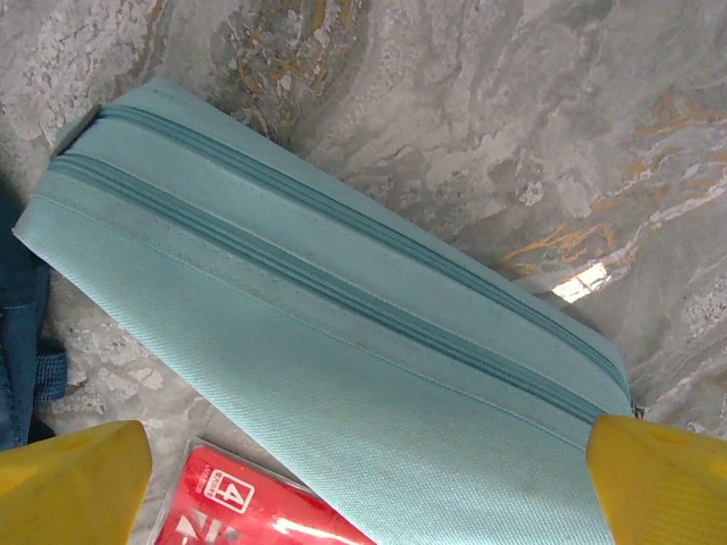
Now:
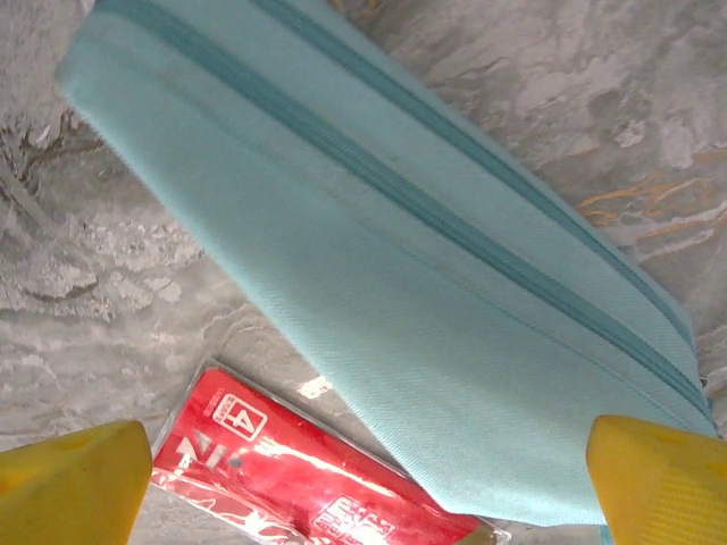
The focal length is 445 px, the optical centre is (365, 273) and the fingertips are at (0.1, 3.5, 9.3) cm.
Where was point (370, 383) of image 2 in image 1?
[309, 456]
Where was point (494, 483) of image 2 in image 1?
[439, 535]
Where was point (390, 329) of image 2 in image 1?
[317, 407]
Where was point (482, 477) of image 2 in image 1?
[426, 531]
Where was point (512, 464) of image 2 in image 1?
[450, 517]
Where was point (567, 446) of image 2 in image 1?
[494, 495]
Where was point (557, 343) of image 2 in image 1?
[472, 399]
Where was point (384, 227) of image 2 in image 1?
[305, 315]
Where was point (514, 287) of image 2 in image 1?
[428, 353]
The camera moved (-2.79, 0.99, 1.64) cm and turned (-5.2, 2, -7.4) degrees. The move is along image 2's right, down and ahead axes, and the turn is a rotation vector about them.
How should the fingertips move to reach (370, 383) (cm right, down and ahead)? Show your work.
Match in image 1: (309, 456)
Lens distortion: small
With the camera's turn undone = (309, 456) rotated by (5.2, -2, 7.4) degrees = (275, 402)
Shift in x = 275 - 370 = -95 px
Pixels from centre = 275 - 365 = -90 px
Depth = (focal length × move right - pixels from centre × move ahead) / shift = (445 × (-2.79) - (-90) × 1.64) / (-95) = (-1241.55 - (-147.6)) / (-95) = -1093.95 / (-95) = 11.5 cm
Right of the camera = (x - centre x) × depth / focal length = (370 - 365) × 11.5 / 445 = 0.1 cm
Down from the camera = (y - centre y) × depth / focal length = (383 - 273) × 11.5 / 445 = 2.8 cm
Offset = (right, down, depth) - fingertips = (0.1, 2.8, 11.5) - (0.1, 3.5, 9.3) = (0.0, -0.7, 2.2) cm
Would closing now pinch that exact spot? no
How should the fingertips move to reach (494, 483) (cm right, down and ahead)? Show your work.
Match in image 1: (439, 535)
Lens distortion: small
With the camera's turn undone = (439, 535) rotated by (5.2, -2, 7.4) degrees = (390, 488)
Shift in x = 390 - 494 = -104 px
Pixels from centre = 390 - 365 = 25 px
Depth = (focal length × move right - pixels from centre × move ahead) / shift = (445 × (-2.79) - 25 × 1.64) / (-104) = (-1241.55 - 41) / (-104) = -1282.55 / (-104) = 12.3 cm
Right of the camera = (x - centre x) × depth / focal length = (494 - 365) × 12.3 / 445 = 3.6 cm
Down from the camera = (y - centre y) × depth / focal length = (483 - 273) × 12.3 / 445 = 5.8 cm
Offset = (right, down, depth) - fingertips = (3.6, 5.8, 12.3) - (0.1, 3.5, 9.3) = (3.5, 2.3, 3.0) cm
Would closing now pinch that exact spot? no
